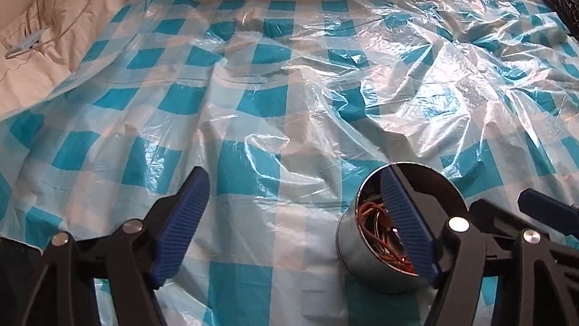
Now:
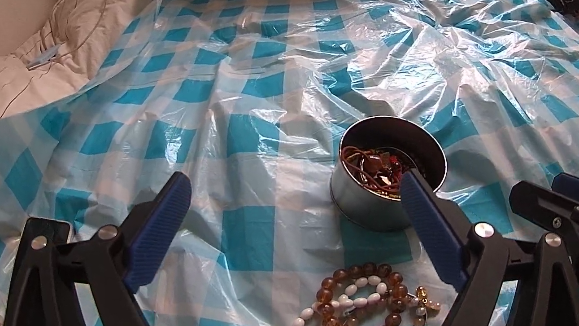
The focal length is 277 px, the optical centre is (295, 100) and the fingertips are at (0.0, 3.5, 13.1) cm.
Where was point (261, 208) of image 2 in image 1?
[256, 267]
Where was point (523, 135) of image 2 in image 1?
[546, 186]
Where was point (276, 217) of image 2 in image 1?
[274, 280]
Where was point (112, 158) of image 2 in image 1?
[84, 180]
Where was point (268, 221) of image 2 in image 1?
[264, 285]
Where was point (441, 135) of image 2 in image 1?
[463, 183]
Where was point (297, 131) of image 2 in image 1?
[301, 167]
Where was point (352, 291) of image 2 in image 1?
out of view
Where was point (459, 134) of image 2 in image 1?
[483, 183]
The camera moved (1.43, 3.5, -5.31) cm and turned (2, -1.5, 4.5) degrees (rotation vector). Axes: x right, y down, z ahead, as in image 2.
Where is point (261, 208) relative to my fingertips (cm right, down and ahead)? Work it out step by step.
In image 1: (256, 267)
Lens distortion: too large to triangulate
Estimated depth ~ 21.7 cm
Right of the camera ~ -2.8 cm
Down from the camera ~ 8.9 cm
From the fingertips = (right, down, depth) - fingertips = (-2.8, 8.9, 21.7) - (0.0, 3.5, 13.1) = (-2.8, 5.4, 8.6) cm
Between the fingers? no
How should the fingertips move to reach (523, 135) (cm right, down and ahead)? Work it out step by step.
In image 1: (546, 186)
Lens distortion: too large to triangulate
Estimated depth ~ 22.5 cm
Right of the camera ~ 25.2 cm
Down from the camera ~ 3.9 cm
From the fingertips = (right, down, depth) - fingertips = (25.2, 3.9, 22.5) - (0.0, 3.5, 13.1) = (25.2, 0.4, 9.4) cm
Between the fingers? no
